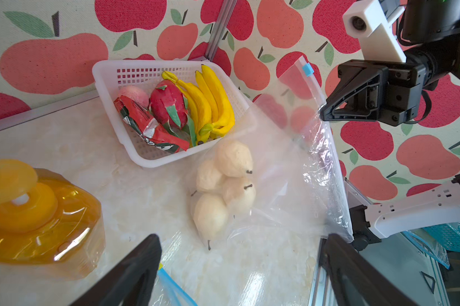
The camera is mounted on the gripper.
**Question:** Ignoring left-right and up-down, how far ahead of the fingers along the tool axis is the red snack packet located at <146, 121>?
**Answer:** 10.3 inches

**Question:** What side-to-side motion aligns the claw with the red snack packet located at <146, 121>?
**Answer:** Left by 7.3 inches

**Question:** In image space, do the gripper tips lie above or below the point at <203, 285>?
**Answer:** Above

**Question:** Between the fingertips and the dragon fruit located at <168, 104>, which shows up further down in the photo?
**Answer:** The fingertips

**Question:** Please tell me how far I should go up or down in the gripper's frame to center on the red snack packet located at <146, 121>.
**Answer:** Down by 1.8 inches

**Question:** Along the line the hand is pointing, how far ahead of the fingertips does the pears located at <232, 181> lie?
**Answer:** 8.4 inches

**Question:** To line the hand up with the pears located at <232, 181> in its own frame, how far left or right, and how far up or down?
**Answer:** Left by 0.9 inches / down by 5.4 inches

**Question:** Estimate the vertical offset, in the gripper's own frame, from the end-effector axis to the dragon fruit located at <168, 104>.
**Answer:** Down by 1.9 inches

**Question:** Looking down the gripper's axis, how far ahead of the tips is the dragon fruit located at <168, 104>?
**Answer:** 14.7 inches

